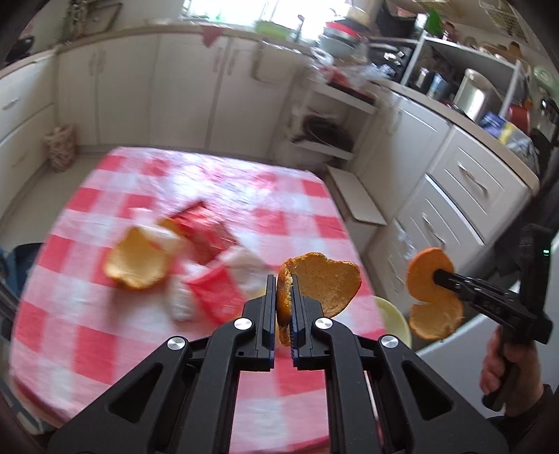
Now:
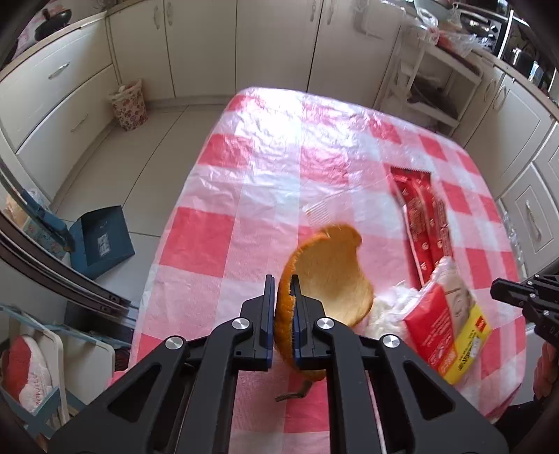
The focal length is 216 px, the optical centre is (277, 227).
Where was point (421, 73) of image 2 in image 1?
[317, 112]
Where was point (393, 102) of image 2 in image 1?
[285, 145]
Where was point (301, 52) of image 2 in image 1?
[203, 103]
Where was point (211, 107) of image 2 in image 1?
hidden
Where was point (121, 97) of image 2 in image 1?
[55, 139]
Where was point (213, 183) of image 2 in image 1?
[69, 219]
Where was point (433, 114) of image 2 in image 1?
[324, 151]
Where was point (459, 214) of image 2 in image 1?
[262, 235]
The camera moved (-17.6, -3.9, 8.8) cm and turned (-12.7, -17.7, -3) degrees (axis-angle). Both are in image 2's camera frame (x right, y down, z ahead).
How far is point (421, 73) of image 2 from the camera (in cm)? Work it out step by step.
Match in image 1: (317, 112)
Lens distortion: too large to triangulate
Estimated depth: about 66.6 cm
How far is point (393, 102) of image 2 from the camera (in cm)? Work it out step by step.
Match in image 1: (285, 145)
Lens distortion: too large to triangulate
Estimated depth: about 77.0 cm
